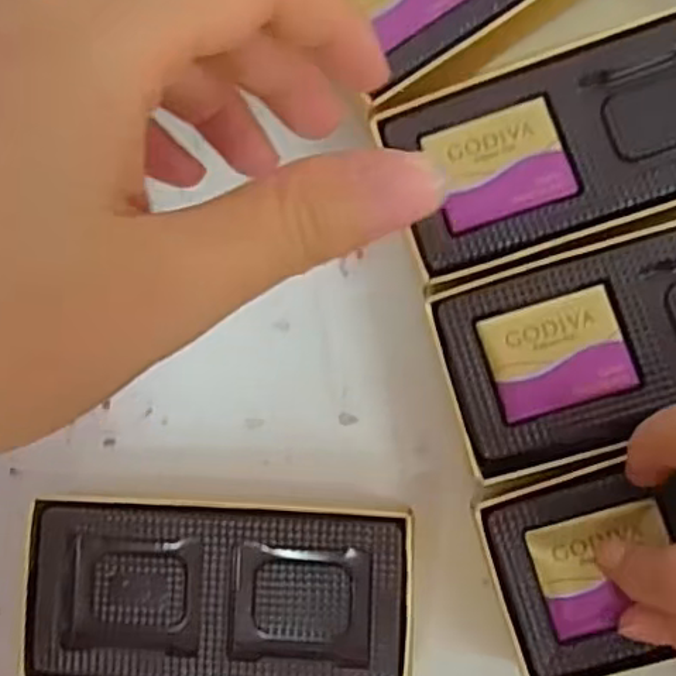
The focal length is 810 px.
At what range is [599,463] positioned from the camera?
0.757 ft

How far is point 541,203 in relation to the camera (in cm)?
24.0

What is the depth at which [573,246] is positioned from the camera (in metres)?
0.237

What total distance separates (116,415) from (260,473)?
0.054 meters

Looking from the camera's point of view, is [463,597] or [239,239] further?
[463,597]

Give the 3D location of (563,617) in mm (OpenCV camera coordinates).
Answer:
(64, 79, 227)

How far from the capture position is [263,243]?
0.437ft

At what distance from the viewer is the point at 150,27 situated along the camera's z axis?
122 millimetres

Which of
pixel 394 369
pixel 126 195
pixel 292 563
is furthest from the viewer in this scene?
pixel 394 369

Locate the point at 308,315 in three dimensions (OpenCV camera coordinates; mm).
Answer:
(-10, -8, 273)

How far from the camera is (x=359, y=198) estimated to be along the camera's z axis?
0.137m

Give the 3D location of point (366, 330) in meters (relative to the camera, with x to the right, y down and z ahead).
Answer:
(0.009, -0.002, 0.270)

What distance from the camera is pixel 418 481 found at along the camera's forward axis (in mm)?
264

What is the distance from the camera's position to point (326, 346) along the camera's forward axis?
0.271 m

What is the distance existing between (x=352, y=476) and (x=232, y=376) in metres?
0.053

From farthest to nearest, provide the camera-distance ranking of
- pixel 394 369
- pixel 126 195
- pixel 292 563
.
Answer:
1. pixel 394 369
2. pixel 292 563
3. pixel 126 195

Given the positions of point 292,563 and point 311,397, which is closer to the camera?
point 292,563

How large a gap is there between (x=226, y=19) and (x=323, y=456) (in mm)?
165

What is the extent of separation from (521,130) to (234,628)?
0.171 metres

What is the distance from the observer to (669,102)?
0.808ft

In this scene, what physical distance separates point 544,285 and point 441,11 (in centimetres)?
8.9

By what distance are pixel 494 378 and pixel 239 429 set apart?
89 millimetres
